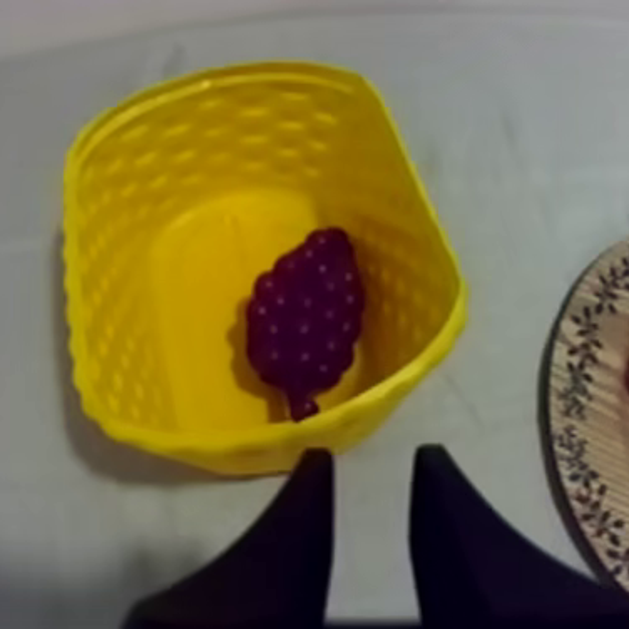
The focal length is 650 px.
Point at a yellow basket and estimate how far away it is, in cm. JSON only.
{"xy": [246, 156], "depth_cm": 43.6}
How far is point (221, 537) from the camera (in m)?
0.357
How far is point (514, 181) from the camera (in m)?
0.478
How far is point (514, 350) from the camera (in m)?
0.415
